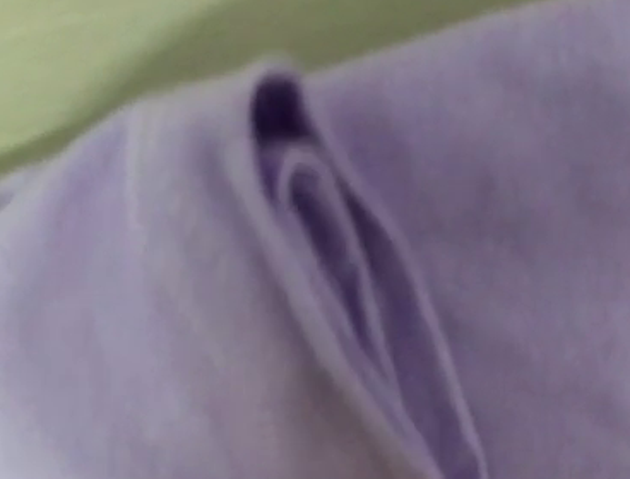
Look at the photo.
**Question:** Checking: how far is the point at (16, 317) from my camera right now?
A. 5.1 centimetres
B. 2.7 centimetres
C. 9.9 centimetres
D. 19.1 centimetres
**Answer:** C. 9.9 centimetres

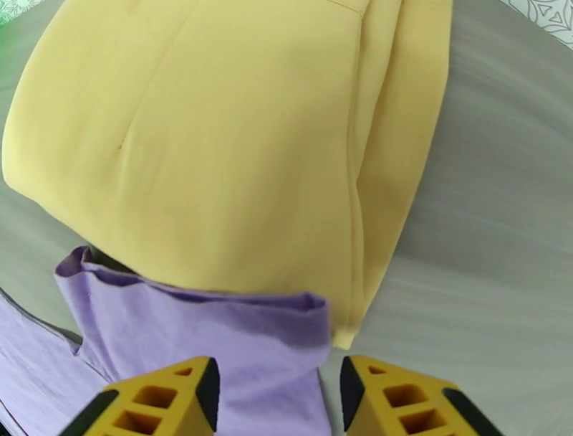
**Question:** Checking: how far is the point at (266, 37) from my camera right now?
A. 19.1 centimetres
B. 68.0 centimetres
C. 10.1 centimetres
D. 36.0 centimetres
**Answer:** C. 10.1 centimetres

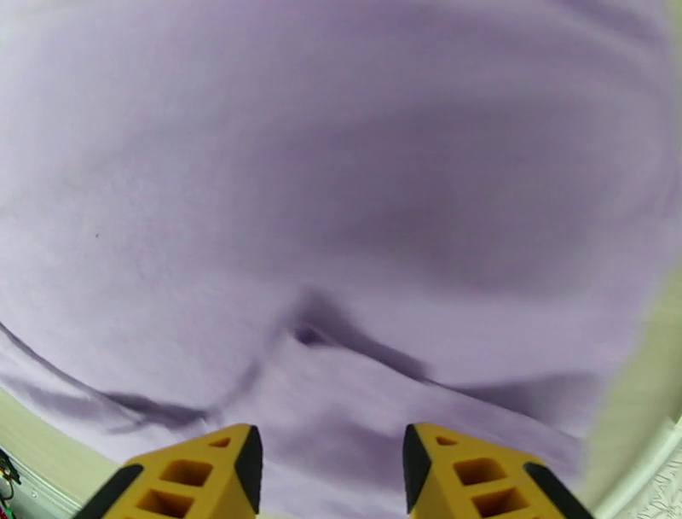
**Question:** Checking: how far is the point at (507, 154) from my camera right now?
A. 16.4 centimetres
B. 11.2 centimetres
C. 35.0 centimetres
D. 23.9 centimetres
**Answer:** B. 11.2 centimetres

